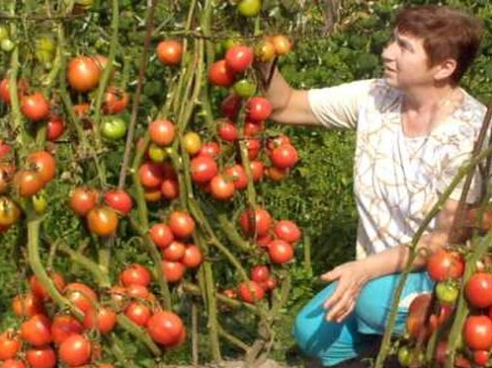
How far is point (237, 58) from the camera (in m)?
2.439
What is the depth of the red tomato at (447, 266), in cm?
207.0
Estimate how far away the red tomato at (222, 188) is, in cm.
251.6
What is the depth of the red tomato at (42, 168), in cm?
216.2
